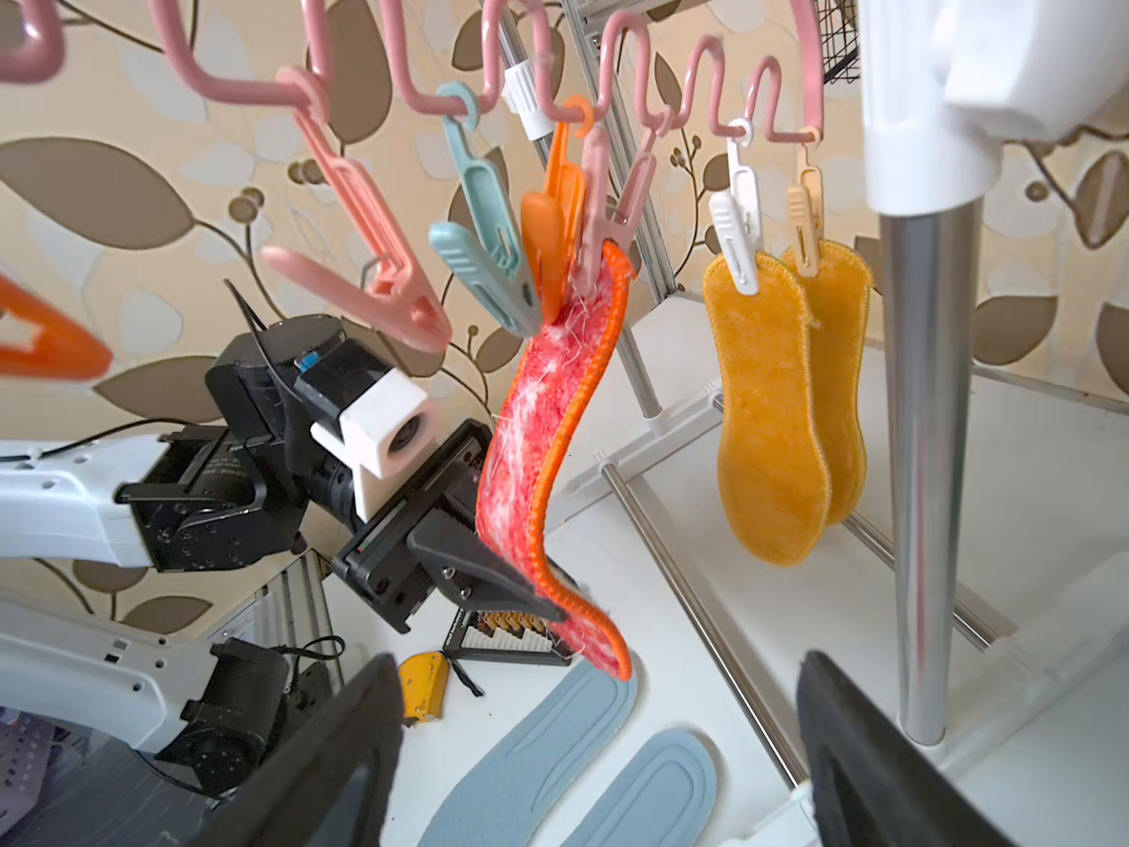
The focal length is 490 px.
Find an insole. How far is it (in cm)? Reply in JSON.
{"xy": [487, 818], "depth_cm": 40.2}
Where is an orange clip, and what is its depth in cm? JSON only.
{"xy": [555, 236], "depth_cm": 18.1}
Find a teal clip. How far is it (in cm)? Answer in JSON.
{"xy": [521, 312], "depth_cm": 18.1}
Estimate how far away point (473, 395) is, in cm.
82.1
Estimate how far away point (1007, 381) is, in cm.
51.5
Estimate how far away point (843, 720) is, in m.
0.083
